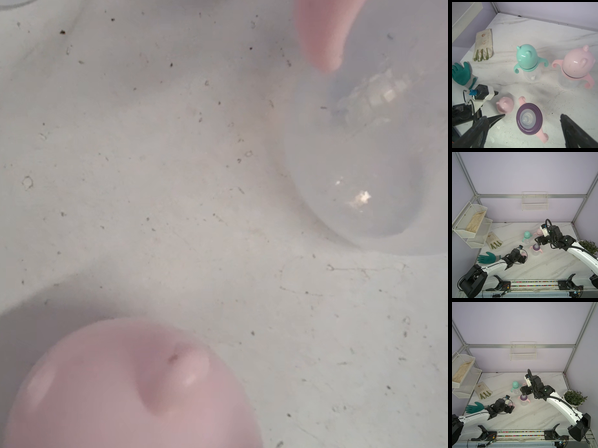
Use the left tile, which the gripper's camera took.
- I need the actual distance from the surface at <43, 265> to the surface at <140, 131>, not the on-screen one. Reply in plain English.
- Straight-line distance, the surface at <43, 265> to the surface at <140, 131>: 5.9cm.
- what depth is the surface at <41, 101> at
Reply in plain English.
- The depth at the surface at <41, 101> is 15.0cm.
- Out of the surface at <31, 153> and the surface at <287, 259>, which is closer in? Reply in plain English.
- Measured from the camera, the closer of the surface at <31, 153> and the surface at <287, 259> is the surface at <31, 153>.
- The surface at <230, 431> — depth? Reply in plain English.
- The distance from the camera to the surface at <230, 431> comes out to 9.7cm.
- How far apart, point to point, are the surface at <277, 333> and the surface at <31, 153>? Reply in plain English.
- The 3D distance between the surface at <277, 333> and the surface at <31, 153> comes to 10.3cm.
- In terms of depth, which comes first from the camera: the surface at <43, 265> or the surface at <140, 131>? Reply in plain English.
- Looking at the surface at <43, 265> and the surface at <140, 131>, what sits nearer the lens is the surface at <43, 265>.
- Check whether the distance from the camera to the surface at <277, 333> is below 34cm. True or false?
- True
